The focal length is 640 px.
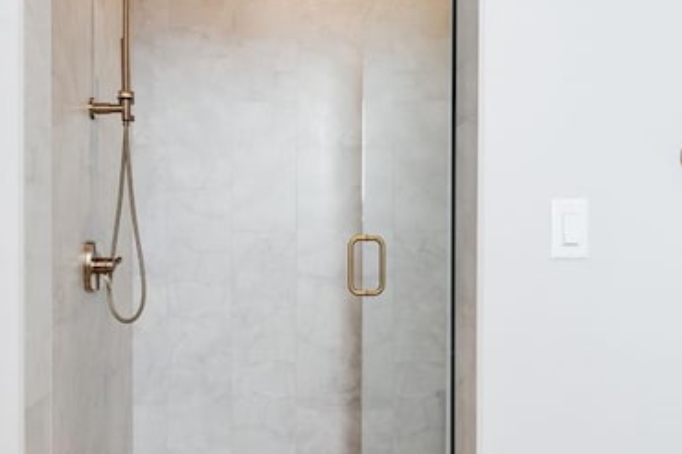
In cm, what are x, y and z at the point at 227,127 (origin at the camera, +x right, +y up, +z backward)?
(-49, 42, -273)

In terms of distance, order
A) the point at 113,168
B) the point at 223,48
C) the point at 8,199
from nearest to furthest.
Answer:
the point at 8,199 → the point at 113,168 → the point at 223,48

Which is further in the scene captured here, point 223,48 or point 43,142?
point 223,48

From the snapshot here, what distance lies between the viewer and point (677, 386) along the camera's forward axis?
135 cm

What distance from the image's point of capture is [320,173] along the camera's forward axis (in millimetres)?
2791

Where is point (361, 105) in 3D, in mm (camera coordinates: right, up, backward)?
(76, 511, -2789)

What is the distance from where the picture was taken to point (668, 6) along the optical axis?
1.36 metres

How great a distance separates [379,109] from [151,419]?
5.25 feet

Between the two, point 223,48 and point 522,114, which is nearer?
point 522,114

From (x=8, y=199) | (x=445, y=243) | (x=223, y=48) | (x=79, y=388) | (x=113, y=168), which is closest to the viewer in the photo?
(x=8, y=199)

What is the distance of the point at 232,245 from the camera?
2726 mm

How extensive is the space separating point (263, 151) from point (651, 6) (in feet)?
5.51

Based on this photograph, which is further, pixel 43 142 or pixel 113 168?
pixel 113 168

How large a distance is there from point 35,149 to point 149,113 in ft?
4.41

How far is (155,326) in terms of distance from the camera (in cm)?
266

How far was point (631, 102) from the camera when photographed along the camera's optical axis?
134 centimetres

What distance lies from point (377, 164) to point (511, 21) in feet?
2.86

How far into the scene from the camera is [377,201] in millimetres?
2124

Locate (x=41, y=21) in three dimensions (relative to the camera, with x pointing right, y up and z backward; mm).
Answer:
(-691, 476, -1429)

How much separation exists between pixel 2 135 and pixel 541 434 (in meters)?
1.23

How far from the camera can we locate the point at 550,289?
131 cm

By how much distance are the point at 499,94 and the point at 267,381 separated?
1812 millimetres

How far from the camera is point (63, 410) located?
5.25 feet
